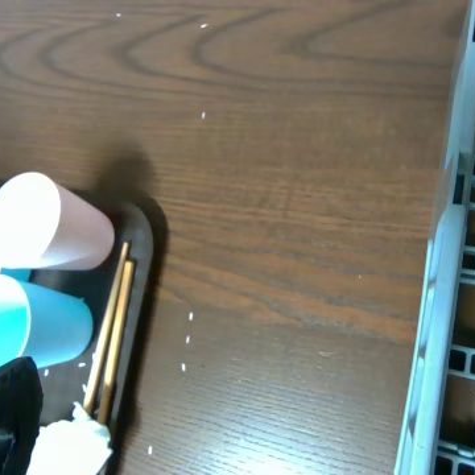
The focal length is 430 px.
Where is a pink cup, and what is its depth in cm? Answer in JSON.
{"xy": [50, 232], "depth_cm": 32.2}
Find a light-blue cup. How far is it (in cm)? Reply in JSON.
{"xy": [29, 330], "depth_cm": 30.7}
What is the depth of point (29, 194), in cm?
34.2
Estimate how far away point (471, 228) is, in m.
0.299
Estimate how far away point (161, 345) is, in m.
0.366
